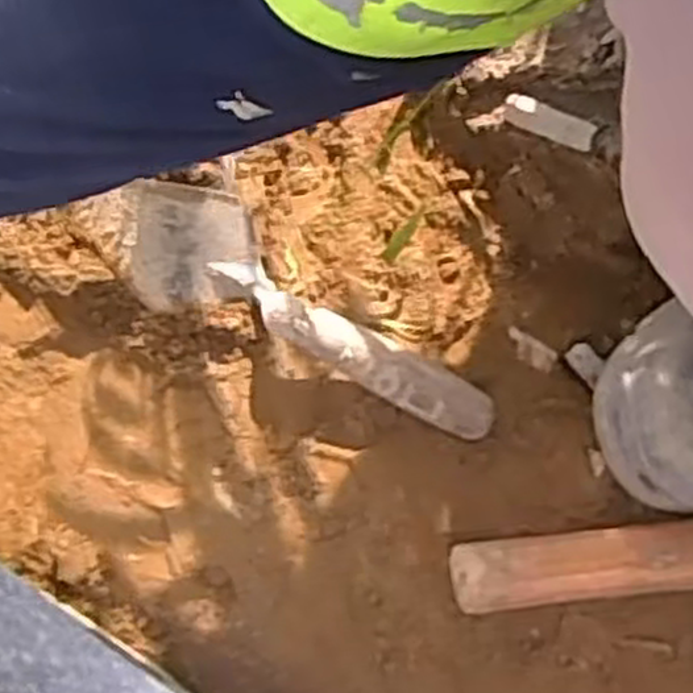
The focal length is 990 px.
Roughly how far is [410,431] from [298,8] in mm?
335

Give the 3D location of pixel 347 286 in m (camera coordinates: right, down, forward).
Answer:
(0.000, -0.036, 0.582)

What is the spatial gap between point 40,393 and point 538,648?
0.292 meters

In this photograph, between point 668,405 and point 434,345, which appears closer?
point 668,405

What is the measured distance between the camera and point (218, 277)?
57.4 cm

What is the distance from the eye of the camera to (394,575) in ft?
1.743

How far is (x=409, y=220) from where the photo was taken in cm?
58.5

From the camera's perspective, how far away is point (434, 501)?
542 mm

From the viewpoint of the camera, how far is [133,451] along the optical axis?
55.7cm

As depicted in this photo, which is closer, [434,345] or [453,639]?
[453,639]

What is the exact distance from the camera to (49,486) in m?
0.545

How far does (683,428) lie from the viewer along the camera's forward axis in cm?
48.9

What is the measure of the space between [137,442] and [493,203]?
0.799 ft

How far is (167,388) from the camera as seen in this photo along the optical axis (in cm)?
56.7

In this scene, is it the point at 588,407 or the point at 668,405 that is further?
the point at 588,407

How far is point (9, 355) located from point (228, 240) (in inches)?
5.66

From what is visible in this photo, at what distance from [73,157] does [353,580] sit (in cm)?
28.4

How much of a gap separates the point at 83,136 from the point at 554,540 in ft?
1.037

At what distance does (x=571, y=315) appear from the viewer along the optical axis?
0.577m

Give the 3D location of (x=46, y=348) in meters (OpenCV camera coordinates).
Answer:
(-0.174, 0.001, 0.566)

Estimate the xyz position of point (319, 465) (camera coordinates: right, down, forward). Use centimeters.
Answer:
(-1.6, 6.2, 55.2)
